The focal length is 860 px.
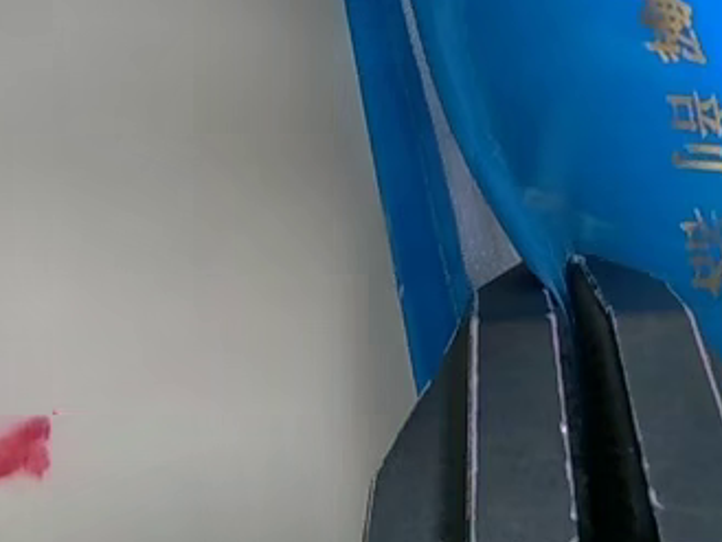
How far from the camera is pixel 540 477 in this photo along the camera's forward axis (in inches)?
2.44

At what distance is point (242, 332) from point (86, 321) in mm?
17

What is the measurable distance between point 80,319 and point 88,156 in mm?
21

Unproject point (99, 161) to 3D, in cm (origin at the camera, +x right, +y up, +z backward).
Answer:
(-3.2, 1.4, -11.0)

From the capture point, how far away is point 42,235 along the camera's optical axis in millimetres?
105

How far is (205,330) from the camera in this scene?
10.5 cm

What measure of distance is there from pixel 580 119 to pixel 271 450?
56 mm

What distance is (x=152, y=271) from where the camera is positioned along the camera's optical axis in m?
0.11

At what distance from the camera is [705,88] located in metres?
0.12

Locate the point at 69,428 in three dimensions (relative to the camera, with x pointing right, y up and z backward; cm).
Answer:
(-3.1, -1.7, -9.6)

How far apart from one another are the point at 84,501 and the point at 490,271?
49 mm

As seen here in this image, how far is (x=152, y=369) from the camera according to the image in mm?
101

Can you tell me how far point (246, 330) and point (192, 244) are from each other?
1.3 centimetres

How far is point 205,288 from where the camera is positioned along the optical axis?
0.11 m

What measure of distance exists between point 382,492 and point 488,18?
0.224 ft

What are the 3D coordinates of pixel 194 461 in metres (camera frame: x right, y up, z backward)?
(-0.018, -0.021, -0.098)

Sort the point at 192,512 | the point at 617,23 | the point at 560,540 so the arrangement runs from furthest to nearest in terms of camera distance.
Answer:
the point at 617,23
the point at 192,512
the point at 560,540

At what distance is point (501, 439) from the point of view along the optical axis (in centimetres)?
6.5

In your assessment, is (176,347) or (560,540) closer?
(560,540)

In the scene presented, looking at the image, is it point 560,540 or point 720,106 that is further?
point 720,106

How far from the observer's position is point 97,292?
103mm

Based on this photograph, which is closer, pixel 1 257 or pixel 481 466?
pixel 481 466

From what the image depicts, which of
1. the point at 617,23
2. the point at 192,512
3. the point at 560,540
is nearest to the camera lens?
the point at 560,540
